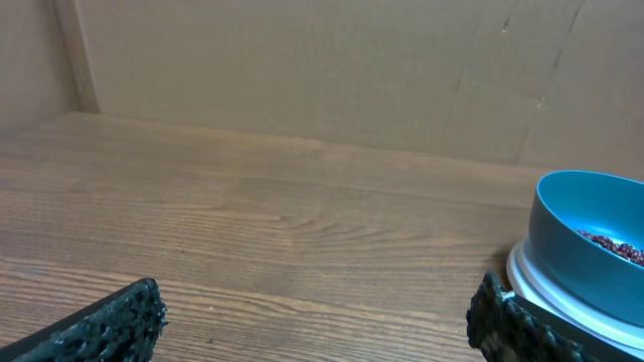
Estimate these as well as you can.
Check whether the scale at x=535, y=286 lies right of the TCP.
yes
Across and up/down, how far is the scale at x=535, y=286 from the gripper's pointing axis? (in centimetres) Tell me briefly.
Shift 19.5 centimetres to the right and 14.4 centimetres down.
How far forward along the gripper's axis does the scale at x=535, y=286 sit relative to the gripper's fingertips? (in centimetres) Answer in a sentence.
Along where the gripper points, the separation between its tips and the scale at x=535, y=286 is 15.4 centimetres.
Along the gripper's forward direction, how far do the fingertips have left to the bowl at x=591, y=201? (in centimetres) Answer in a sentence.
Ignoring sideways offset, the bowl at x=591, y=201 is ahead of the fingertips along the approach axis by 23.8 centimetres.
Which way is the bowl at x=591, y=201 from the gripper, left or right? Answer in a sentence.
The lateral correction needed for the bowl at x=591, y=201 is to the right.
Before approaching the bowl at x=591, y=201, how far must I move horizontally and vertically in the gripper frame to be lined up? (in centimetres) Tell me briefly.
Move 29.2 centimetres to the right and 10.2 centimetres down.
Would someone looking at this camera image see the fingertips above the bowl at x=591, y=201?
No.
